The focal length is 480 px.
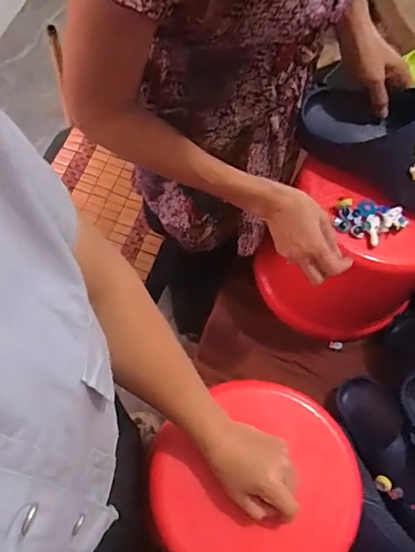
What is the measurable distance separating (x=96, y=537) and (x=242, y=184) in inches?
16.39

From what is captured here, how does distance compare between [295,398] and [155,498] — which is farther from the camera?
[295,398]

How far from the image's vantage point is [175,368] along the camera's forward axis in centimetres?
47.2

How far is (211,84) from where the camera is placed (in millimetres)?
544

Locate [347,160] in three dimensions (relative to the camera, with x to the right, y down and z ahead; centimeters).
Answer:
(18.9, -15.3, 69.4)

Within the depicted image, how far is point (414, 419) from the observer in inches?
26.13

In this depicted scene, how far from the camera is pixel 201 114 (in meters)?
0.583

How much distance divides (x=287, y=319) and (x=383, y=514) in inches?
14.03

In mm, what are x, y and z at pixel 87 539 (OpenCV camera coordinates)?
(-84, 186, 310)

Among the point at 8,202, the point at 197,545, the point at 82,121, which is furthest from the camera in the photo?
the point at 82,121

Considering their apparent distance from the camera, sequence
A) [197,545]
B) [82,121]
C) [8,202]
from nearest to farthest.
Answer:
1. [8,202]
2. [197,545]
3. [82,121]

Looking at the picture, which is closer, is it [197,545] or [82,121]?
[197,545]

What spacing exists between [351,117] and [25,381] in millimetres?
625

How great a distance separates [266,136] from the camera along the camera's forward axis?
666mm

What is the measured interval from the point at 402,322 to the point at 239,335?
0.277 meters

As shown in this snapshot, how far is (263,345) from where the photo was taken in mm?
868

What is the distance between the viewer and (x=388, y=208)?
676 mm

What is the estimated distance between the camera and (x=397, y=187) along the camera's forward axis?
2.228 feet

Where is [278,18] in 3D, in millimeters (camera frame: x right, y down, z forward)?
(63, -231, 476)

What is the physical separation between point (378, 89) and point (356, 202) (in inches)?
5.70

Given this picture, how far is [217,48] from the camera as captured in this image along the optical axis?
0.500 m

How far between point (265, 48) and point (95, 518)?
17.93 inches
